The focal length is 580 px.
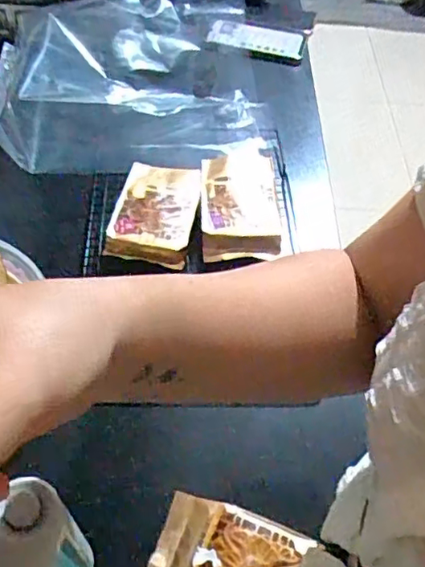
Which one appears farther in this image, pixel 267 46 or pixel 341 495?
pixel 267 46

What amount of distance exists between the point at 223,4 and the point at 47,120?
364 millimetres

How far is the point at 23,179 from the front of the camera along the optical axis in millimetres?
727

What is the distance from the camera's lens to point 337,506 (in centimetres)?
43.4

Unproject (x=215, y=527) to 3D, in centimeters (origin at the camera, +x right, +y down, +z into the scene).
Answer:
(0.2, 19.3, 46.7)

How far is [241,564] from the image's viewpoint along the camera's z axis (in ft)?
1.482

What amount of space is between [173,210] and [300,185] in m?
0.250

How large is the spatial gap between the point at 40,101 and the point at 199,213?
0.236 meters

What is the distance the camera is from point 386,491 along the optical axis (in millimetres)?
256

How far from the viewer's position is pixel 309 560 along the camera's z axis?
1.266 ft

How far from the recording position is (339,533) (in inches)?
16.30

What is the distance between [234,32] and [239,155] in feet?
1.067

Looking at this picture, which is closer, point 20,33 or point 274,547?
point 274,547

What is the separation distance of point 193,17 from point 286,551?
730 mm

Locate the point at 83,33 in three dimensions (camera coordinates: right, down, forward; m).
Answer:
(-0.185, -0.358, 0.813)

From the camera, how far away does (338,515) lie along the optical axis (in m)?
0.426

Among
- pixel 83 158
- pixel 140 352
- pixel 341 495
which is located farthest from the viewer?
pixel 83 158

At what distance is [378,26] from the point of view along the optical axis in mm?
2399

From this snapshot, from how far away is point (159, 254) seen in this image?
24.86 inches

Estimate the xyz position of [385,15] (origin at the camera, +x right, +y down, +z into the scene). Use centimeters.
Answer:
(72.0, -111.8, 240.7)

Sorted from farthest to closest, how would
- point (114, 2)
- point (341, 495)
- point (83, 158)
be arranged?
point (114, 2) → point (83, 158) → point (341, 495)

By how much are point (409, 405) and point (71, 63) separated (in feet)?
2.224

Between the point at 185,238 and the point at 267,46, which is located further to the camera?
the point at 267,46
